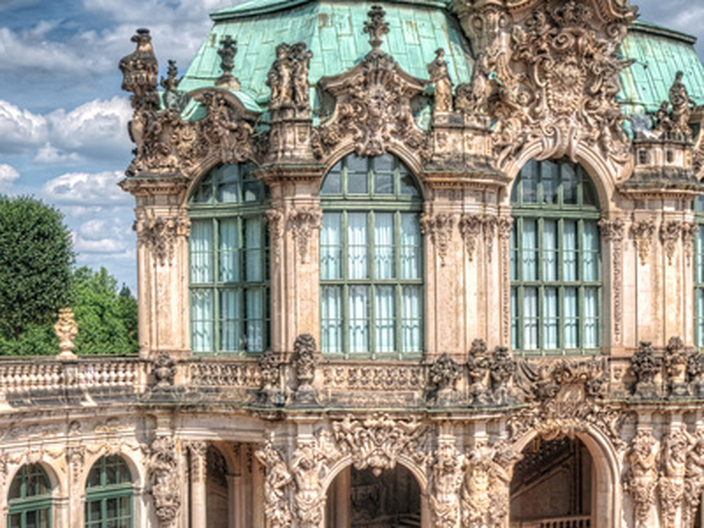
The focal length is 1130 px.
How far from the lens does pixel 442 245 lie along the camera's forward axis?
26949mm

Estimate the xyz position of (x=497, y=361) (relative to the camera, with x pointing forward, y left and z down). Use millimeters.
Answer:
(26587, -3396, 2308)

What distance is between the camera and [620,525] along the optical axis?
29.1 meters

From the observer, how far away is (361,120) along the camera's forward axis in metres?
26.7

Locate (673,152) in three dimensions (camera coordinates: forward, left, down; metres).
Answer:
(29.79, -8.28, -2.86)

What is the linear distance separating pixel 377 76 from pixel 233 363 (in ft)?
25.3

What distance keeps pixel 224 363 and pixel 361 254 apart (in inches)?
172

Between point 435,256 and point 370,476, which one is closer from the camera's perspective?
point 435,256

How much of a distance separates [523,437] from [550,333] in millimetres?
3016

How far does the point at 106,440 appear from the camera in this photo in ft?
89.4

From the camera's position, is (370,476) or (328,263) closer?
(328,263)

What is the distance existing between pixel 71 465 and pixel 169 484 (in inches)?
99.2

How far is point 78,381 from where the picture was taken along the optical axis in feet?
89.0

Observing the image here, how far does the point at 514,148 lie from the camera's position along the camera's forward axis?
28.3 metres

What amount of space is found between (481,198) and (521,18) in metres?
4.83

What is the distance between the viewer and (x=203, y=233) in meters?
28.3

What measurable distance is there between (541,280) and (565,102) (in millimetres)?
4487

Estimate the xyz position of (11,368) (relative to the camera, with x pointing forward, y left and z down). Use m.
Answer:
(25.83, 7.92, 2.43)

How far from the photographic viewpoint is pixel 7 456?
25.2 meters

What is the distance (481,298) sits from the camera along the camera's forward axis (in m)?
27.3
